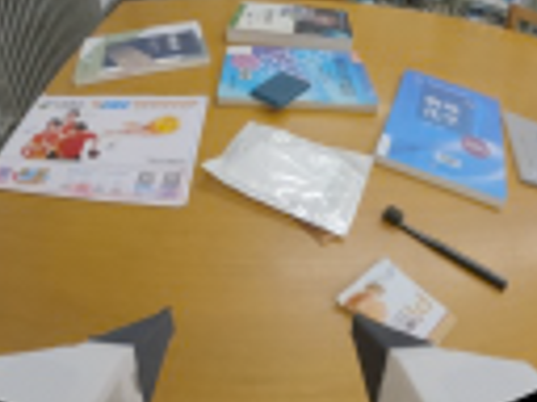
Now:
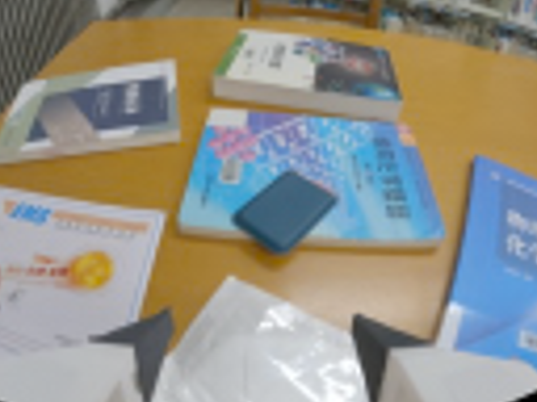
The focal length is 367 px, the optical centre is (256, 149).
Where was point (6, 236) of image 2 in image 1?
[98, 118]
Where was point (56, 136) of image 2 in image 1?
[125, 64]
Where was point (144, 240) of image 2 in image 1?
[197, 108]
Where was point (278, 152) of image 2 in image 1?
[274, 65]
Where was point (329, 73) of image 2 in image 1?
[304, 25]
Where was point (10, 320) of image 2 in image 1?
[110, 158]
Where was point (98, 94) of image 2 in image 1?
[148, 40]
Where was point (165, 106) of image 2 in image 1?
[198, 45]
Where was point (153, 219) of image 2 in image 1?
[200, 99]
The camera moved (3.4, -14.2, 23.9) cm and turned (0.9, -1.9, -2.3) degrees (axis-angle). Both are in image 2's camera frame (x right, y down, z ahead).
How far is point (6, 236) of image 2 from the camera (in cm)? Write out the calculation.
Same point in image 1: (98, 118)
Lens distortion: too large to triangulate
Depth by eye ≈ 31.1 cm
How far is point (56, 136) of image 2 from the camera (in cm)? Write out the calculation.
Same point in image 1: (125, 64)
Lens distortion: too large to triangulate
Depth by eye ≈ 41.3 cm
